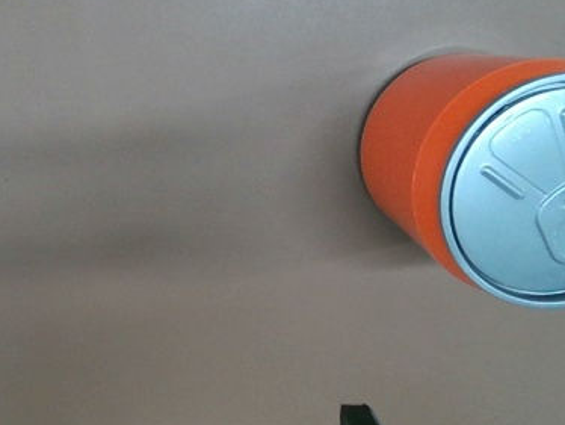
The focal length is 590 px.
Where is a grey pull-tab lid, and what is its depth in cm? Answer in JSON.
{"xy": [561, 198], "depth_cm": 39.5}
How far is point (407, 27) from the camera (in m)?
0.56
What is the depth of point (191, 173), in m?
0.60
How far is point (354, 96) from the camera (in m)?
0.58
